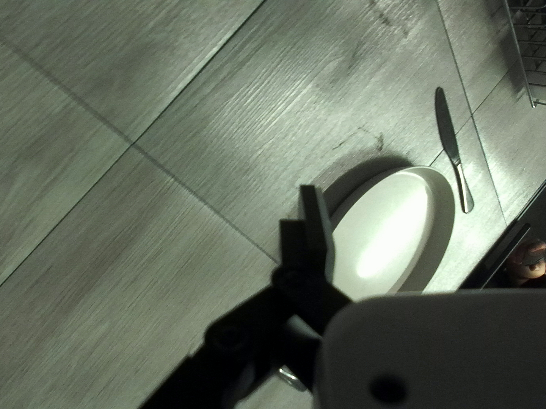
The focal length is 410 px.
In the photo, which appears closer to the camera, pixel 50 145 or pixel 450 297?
pixel 450 297

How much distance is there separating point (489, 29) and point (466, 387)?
54.8cm

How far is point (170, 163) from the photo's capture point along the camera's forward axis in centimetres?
32.9

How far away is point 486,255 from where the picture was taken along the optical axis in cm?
74.7

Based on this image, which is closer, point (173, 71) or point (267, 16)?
point (173, 71)

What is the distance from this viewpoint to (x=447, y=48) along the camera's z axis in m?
0.47

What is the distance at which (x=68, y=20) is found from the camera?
10.00 inches

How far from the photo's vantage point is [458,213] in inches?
24.93

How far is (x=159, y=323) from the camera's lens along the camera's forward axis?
0.39 metres

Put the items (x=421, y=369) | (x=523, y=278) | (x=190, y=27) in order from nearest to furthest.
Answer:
(x=421, y=369) → (x=190, y=27) → (x=523, y=278)

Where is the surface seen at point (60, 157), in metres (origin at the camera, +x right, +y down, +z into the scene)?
(-0.147, -0.033, 0.281)

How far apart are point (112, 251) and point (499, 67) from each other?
52.6cm

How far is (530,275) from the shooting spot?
1.21 meters

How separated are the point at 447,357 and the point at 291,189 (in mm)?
349

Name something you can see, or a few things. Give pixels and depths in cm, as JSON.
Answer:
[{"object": "plate", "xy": [393, 227], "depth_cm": 54.1}]

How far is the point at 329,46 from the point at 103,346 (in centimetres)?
33.7

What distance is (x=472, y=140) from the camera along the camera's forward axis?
574 millimetres

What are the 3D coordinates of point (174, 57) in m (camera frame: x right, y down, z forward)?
(-0.072, -0.108, 0.300)
